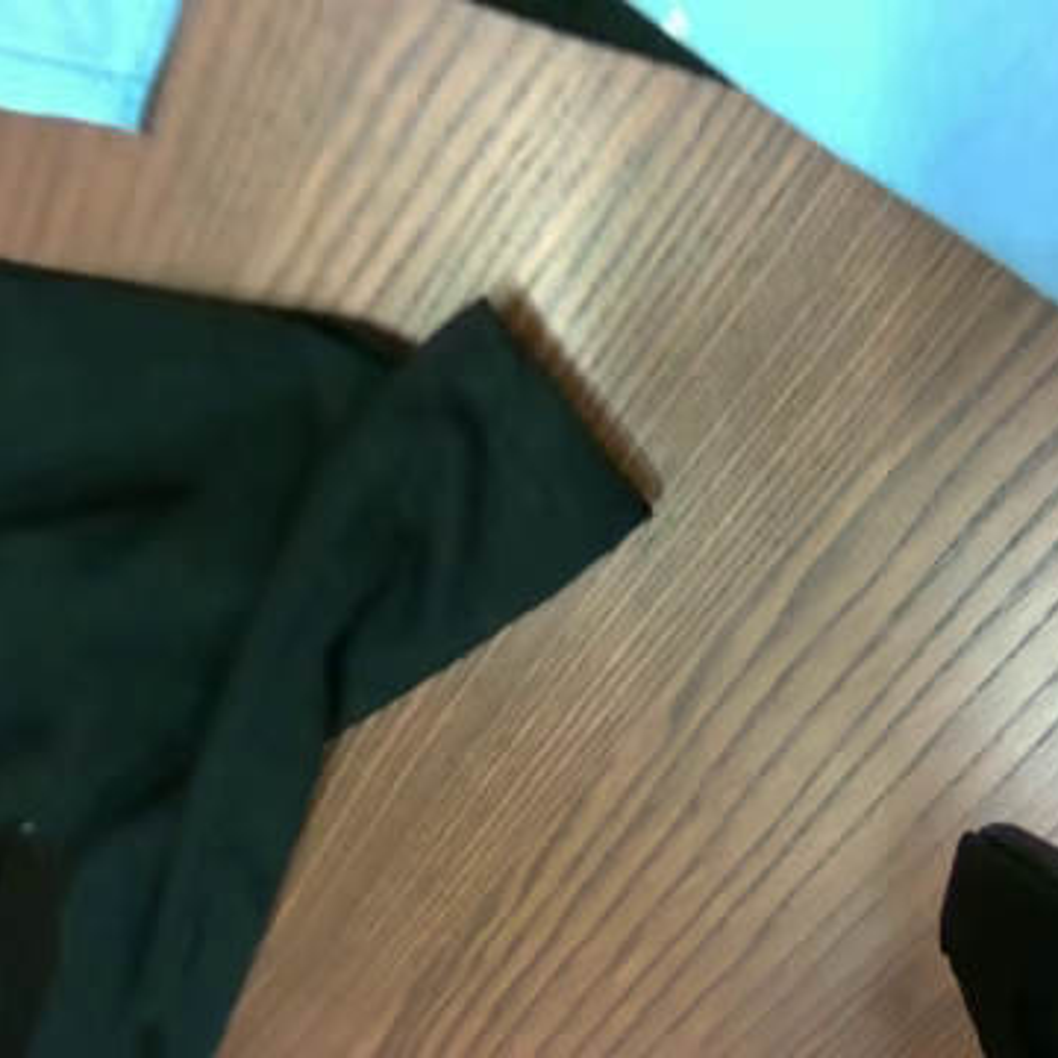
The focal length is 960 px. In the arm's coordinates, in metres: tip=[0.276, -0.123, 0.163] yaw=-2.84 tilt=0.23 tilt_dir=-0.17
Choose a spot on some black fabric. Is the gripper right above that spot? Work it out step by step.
Black fabric: pixel (36, 533)
Going straight down, the gripper lands at: (641, 457)
Offset right in the image ≈ -0.192 m
Offset up in the image ≈ -0.037 m
Image right, in the arm's axes = (cos(yaw), sin(yaw)) = (cos(-2.84), sin(-2.84)) = (-0.955, -0.297)
Image up, in the arm's axes = (-sin(yaw), cos(yaw)) = (0.297, -0.955)
Move = offset right * image right + offset up * image up = -0.192 * (-0.955, -0.297) + (-0.037) * (0.297, -0.955) = (0.172, 0.092) m
Goal = tip + move = (0.276, -0.123) + (0.172, 0.092) = (0.448, -0.031) m
Distance to move = sqrt(0.172^2 + 0.092^2) = 0.195 m
Lined up (within 0.02 m)? 0.195 >= 0.02, so no
